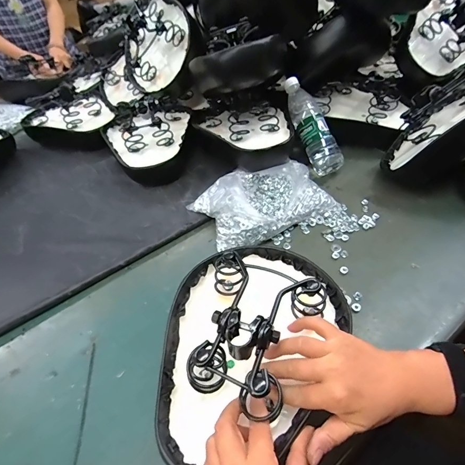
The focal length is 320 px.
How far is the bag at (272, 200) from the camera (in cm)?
61.4
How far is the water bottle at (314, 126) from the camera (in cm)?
70.2
